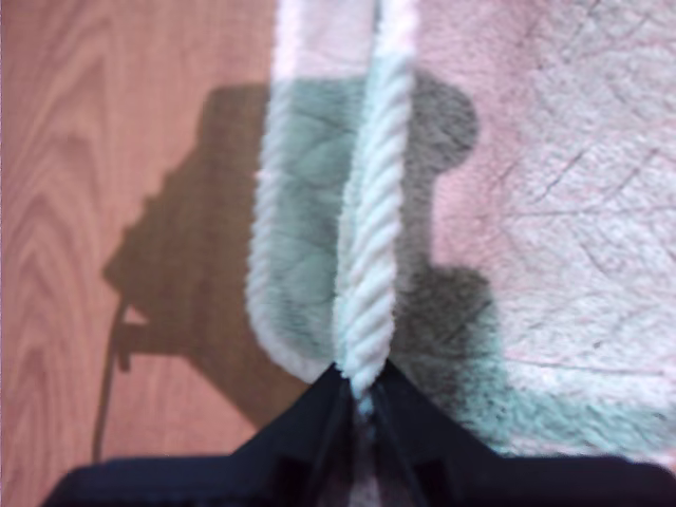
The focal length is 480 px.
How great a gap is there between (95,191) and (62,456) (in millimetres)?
110

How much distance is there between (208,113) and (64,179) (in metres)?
0.07

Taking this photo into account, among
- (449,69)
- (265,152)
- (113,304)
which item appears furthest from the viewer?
(113,304)

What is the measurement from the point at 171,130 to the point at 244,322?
76 millimetres

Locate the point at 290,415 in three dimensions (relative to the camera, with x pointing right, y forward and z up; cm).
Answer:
(-1.1, 9.4, -3.1)

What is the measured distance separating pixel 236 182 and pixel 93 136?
62mm

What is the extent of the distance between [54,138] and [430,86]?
14.7 cm

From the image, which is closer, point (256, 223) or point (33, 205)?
point (256, 223)

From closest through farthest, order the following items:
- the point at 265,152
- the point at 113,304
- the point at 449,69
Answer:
1. the point at 449,69
2. the point at 265,152
3. the point at 113,304

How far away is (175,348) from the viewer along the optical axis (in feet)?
0.60

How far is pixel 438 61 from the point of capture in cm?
14.6

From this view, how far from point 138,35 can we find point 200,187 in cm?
6.1

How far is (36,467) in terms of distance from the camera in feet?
0.66

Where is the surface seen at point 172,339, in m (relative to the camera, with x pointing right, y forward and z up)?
(-0.066, 0.184, -0.031)

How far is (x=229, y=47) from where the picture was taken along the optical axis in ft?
0.56

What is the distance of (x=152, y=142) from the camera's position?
0.18 metres

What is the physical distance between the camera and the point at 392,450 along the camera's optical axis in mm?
88

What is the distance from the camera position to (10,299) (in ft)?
0.65

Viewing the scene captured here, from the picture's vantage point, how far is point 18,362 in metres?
0.20

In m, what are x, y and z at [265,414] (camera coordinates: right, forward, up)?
(-0.029, 0.177, -0.057)

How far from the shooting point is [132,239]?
0.18 metres

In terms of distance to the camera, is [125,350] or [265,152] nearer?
[265,152]
